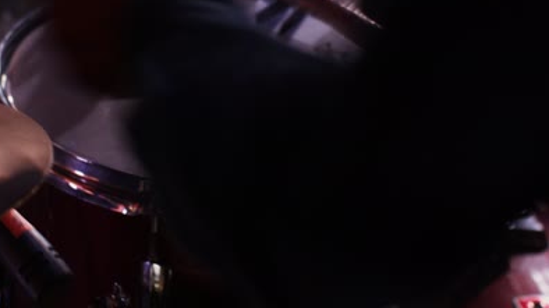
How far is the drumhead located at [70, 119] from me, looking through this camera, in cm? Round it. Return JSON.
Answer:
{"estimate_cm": 144}
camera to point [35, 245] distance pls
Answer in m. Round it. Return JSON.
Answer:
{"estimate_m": 1.13}
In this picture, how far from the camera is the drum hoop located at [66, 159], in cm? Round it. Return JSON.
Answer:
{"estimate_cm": 133}
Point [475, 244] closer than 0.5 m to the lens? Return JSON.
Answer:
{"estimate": false}
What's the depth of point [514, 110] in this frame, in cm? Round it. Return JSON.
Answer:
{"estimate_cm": 98}
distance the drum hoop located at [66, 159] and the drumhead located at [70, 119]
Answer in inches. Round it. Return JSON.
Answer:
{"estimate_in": 5}
